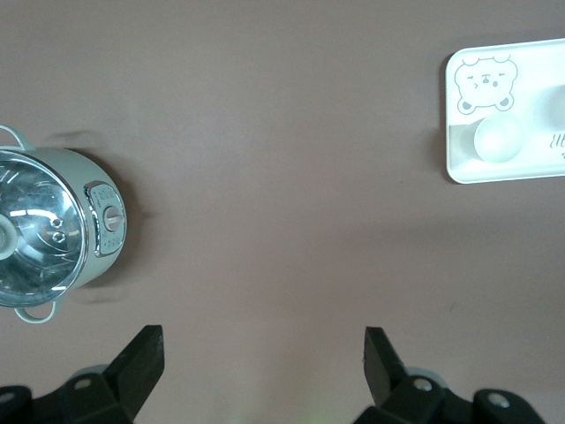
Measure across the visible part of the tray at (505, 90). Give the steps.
Actual size ≈ 22.1 cm
Opposite edges: (505, 45), (505, 179)
Size in pixels = 179 - 45 = 134 px
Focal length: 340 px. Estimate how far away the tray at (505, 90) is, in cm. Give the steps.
Distance from the camera = focal length × actual size / size in pixels = 340 × 22.1 / 134 = 56.1 cm
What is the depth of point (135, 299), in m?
0.652
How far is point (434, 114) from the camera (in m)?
0.580
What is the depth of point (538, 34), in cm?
55.6
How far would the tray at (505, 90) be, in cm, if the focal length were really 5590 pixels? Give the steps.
Distance from the camera = focal length × actual size / size in pixels = 5590 × 22.1 / 134 = 921.9 cm
